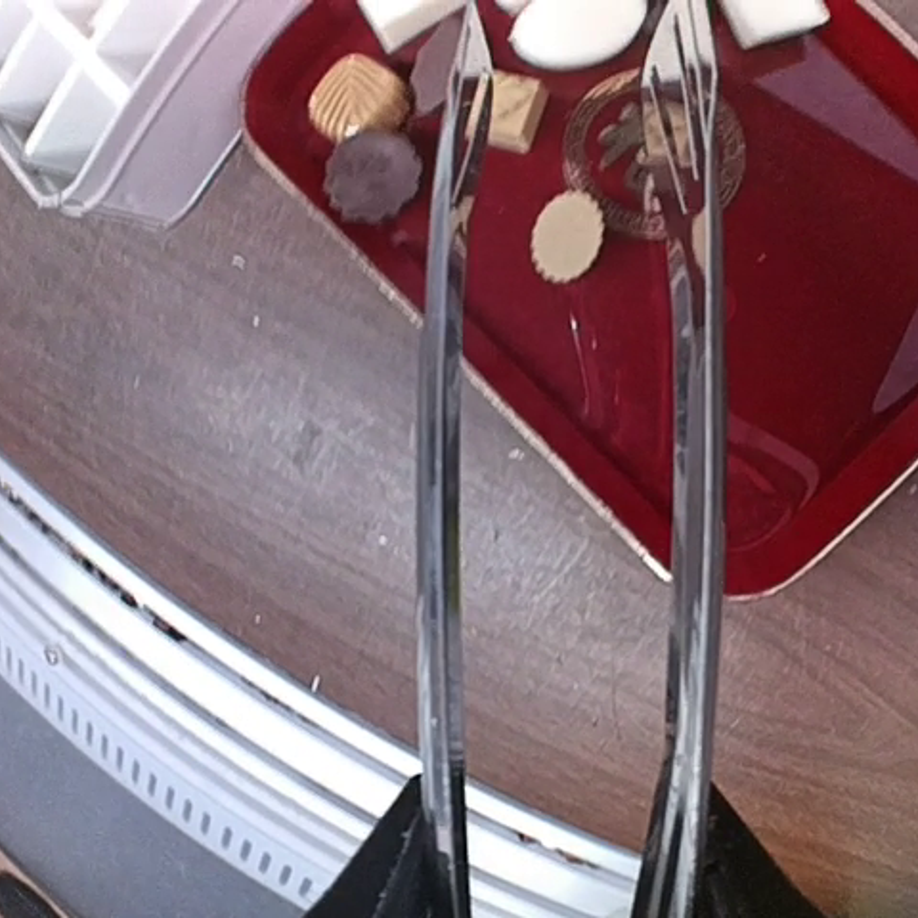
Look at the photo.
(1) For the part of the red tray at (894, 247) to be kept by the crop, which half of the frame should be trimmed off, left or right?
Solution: Left.
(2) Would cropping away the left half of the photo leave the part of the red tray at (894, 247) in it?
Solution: Yes.
